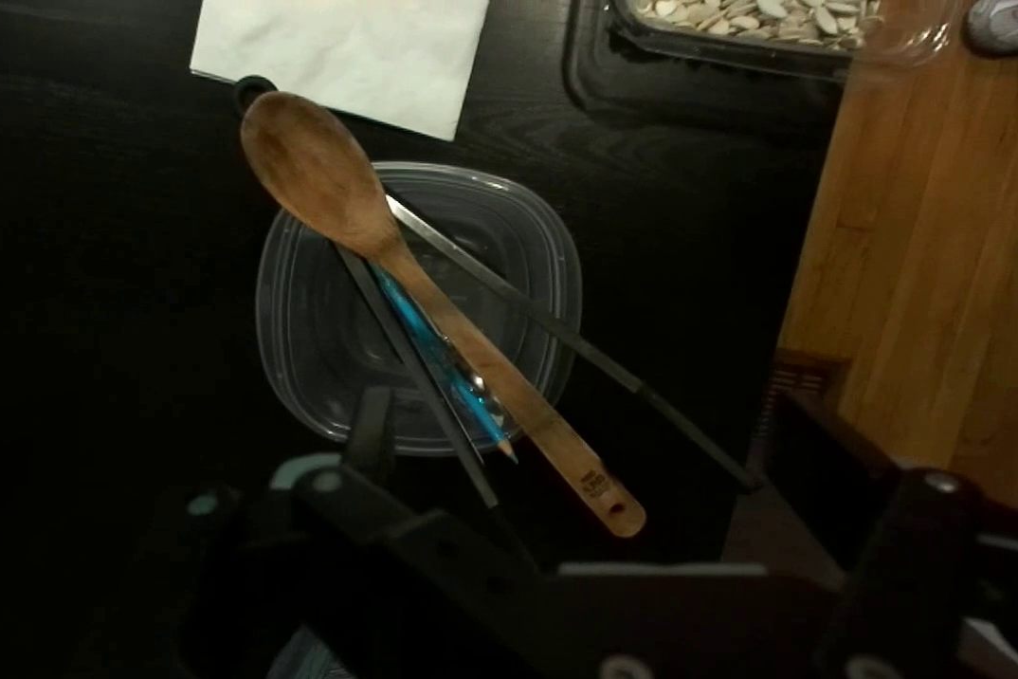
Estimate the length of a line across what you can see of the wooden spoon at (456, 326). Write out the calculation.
Real size: about 30.5 cm
Edge pixels: (255, 102), (640, 530)
Size in the image = sqrt((640 - 255)^2 + (530 - 102)^2) = 576 px
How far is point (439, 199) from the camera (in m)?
0.366
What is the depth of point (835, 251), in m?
1.170
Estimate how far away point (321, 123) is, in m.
0.321
